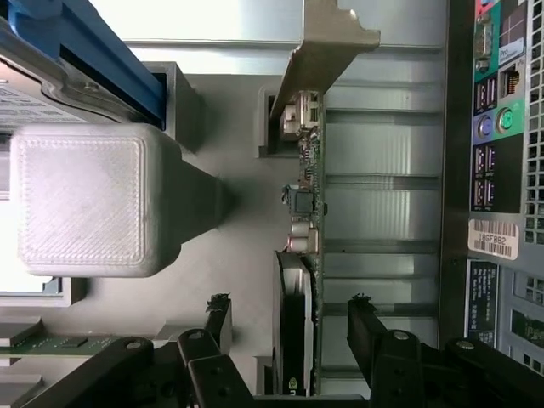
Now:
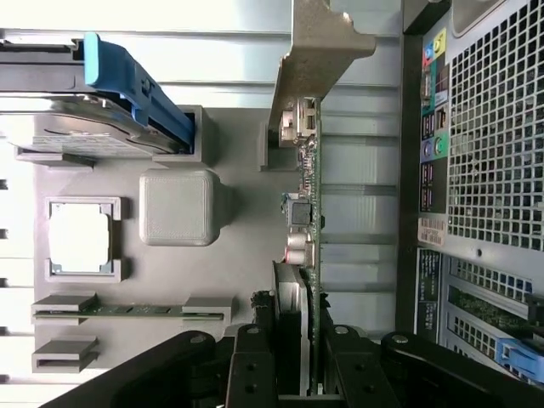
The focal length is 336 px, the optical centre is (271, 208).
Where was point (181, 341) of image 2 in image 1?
on the gripper
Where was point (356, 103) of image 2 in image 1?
[384, 69]
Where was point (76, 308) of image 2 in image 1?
[7, 342]
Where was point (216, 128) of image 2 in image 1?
[201, 102]
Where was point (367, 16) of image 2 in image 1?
out of view
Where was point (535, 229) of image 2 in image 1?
out of view
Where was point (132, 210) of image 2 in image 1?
hidden
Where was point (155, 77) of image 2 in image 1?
[120, 36]
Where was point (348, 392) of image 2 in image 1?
on the gripper
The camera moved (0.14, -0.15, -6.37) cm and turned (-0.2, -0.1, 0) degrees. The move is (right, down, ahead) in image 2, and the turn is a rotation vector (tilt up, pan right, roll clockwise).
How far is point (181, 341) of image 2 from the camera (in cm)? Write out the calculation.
Same point in image 1: it moves with the camera, so can't triangulate
Depth ≈ 10.0 cm
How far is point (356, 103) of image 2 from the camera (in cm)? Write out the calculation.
Same point in image 1: (384, 69)
Lens distortion: small
With the camera's turn undone = (384, 69) rotated by (0.2, 0.1, 0) degrees = (385, 68)
Parallax in y = 68 - 103 = -35 px
Pixels from centre = 68 - 208 = -140 px
Depth = (focal length * move down - pixels from centre * move ahead) / parallax = (336 * (-0.15) - (-140) * (-6.37)) / (-35) = (-50.4 - 891.8) / (-35) = -942.2 / (-35) = 26.9 cm
